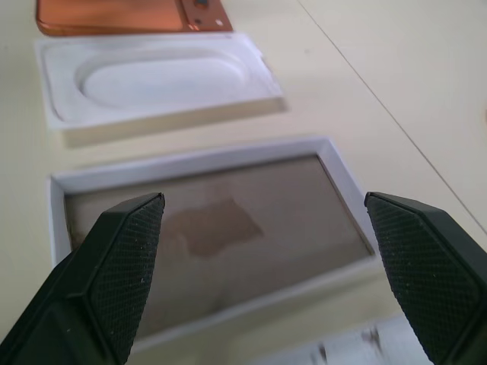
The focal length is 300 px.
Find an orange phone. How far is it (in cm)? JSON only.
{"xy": [58, 17], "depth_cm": 23.7}
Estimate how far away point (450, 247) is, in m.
0.065
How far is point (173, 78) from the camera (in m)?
0.243
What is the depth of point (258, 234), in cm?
18.1
